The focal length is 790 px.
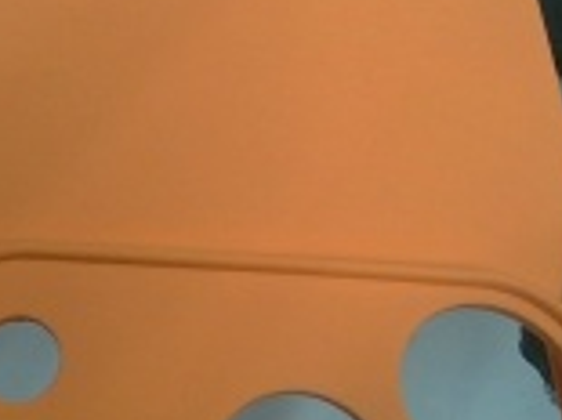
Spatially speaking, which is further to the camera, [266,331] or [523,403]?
[523,403]

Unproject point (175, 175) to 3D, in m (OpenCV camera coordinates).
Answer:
(-0.011, -0.004, 0.079)

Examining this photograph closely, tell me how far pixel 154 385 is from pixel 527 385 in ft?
0.496

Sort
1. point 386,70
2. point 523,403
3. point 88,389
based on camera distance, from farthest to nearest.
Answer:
point 523,403 → point 386,70 → point 88,389

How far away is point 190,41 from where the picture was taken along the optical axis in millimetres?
87

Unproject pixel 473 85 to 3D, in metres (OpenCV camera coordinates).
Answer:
(0.021, -0.014, 0.092)

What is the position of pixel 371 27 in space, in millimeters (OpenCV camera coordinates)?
(10, -21, 93)

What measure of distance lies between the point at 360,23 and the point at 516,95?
19mm

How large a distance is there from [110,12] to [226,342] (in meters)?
0.040

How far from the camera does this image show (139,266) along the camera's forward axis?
0.074 m

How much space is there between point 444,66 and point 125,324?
4.7 cm

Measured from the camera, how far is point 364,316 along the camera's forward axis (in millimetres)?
77

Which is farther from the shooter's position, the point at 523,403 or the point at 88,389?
the point at 523,403

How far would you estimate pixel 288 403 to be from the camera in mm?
183

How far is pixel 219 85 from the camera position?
0.280ft

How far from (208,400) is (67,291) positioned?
0.054 ft

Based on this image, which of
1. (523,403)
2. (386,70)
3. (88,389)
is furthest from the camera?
(523,403)

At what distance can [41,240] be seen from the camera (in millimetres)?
72

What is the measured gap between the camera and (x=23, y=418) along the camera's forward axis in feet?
0.222

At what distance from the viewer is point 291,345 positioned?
0.075 metres

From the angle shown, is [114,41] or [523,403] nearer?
[114,41]

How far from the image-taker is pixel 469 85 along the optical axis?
0.092 meters

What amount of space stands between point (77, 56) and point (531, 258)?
52 mm
